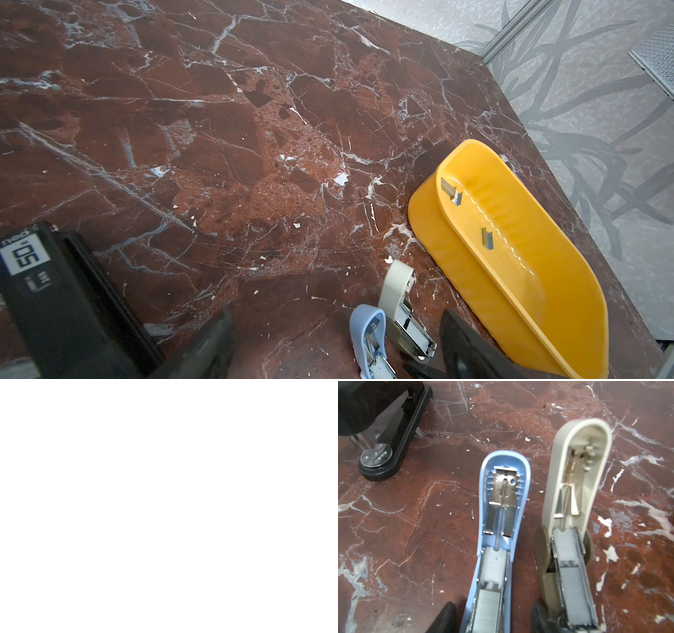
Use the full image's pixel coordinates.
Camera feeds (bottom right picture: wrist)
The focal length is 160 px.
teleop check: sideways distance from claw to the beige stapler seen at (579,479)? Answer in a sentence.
The arm's lateral step to align the jaws with the beige stapler seen at (579,479) is 5.0 cm right.
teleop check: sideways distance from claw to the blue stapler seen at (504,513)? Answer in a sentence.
The arm's lateral step to align the jaws with the blue stapler seen at (504,513) is 0.9 cm right.
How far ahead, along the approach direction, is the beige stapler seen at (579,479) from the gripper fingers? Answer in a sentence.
The approach depth from the fingertips to the beige stapler seen at (579,479) is about 2.6 cm.
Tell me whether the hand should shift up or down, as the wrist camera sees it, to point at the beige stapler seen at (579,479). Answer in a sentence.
In the gripper's camera frame, the direction toward the beige stapler seen at (579,479) is up.
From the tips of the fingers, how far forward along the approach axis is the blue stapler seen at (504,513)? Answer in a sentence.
Only counting the approach direction, the blue stapler seen at (504,513) is forward of the fingertip plane by 2.7 cm.
